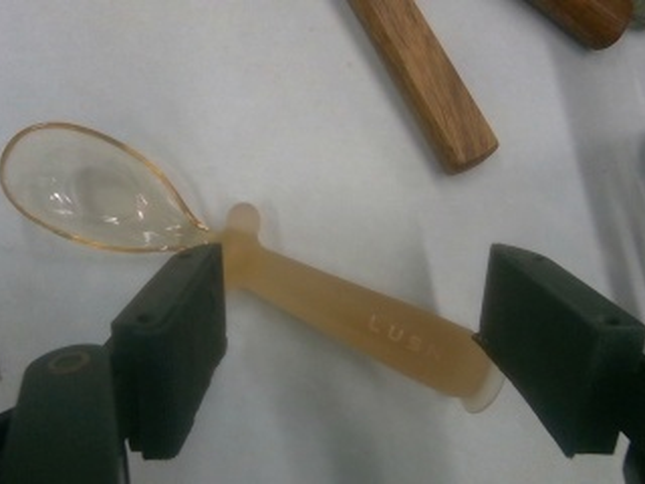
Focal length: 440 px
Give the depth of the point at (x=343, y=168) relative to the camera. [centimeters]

12.6 centimeters

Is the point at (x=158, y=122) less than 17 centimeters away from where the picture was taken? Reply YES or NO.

YES

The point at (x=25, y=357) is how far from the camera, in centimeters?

11.2 centimeters

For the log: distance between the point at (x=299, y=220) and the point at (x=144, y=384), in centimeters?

6.8 centimeters

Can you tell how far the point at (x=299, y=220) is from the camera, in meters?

0.123 meters

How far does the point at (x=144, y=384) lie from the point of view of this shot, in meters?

0.065 meters

